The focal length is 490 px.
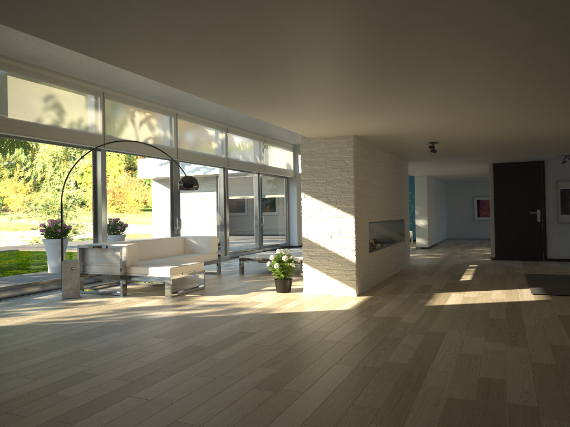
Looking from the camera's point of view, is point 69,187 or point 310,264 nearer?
point 310,264

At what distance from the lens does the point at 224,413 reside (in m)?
2.52

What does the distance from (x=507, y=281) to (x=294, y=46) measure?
219 inches

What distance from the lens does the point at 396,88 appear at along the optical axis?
3.73 m

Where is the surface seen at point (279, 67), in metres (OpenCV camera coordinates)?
(-0.03, -0.89, 3.15)

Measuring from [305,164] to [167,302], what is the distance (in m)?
2.37

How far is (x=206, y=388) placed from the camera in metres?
2.90

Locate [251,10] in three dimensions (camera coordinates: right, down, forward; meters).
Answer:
(-0.15, -0.90, 2.26)

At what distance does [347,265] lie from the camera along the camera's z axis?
19.7ft

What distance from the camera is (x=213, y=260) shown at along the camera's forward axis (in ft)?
27.2

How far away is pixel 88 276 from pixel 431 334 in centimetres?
466

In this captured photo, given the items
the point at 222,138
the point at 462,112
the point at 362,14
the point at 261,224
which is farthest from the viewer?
the point at 261,224

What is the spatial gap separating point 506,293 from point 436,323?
77.9 inches

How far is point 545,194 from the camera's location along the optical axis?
955 centimetres

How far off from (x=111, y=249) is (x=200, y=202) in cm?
378

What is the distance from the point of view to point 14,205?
21.1ft

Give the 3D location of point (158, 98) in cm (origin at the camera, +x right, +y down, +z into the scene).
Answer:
(-218, -188, 850)

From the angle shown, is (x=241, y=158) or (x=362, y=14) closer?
(x=362, y=14)

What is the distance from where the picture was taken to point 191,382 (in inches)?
118

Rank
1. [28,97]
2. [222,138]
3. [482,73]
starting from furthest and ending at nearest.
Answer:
[222,138] → [28,97] → [482,73]

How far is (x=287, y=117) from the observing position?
15.6ft

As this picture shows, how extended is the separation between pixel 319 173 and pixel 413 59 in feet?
10.4
